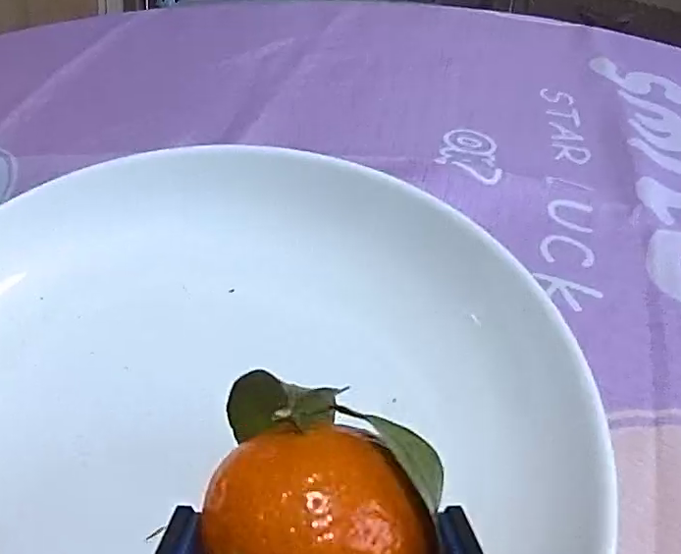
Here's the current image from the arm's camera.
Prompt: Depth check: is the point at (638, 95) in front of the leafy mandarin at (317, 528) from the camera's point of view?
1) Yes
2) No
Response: 2

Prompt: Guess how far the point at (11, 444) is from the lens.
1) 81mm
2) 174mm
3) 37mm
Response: 2

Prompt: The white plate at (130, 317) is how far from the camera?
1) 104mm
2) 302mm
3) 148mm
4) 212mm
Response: 4

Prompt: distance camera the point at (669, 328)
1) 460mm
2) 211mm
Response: 2

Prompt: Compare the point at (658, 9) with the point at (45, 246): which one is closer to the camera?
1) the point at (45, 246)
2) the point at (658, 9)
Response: 1

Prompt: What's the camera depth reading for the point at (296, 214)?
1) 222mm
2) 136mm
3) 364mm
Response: 1

